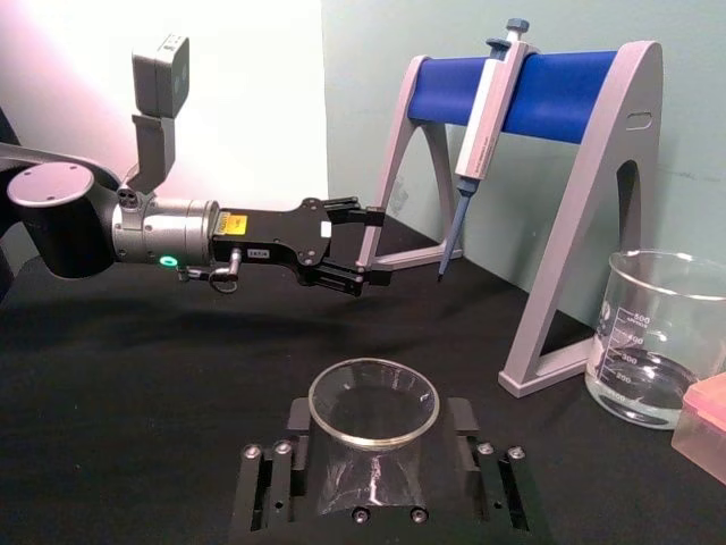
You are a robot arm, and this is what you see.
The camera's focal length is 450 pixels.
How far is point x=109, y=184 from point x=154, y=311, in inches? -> 7.0in
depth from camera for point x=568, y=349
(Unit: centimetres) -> 41.9cm
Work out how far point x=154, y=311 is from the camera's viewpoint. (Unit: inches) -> 20.1in
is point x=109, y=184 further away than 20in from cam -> no
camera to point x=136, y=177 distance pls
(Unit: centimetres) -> 32.1cm
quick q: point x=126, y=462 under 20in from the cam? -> yes
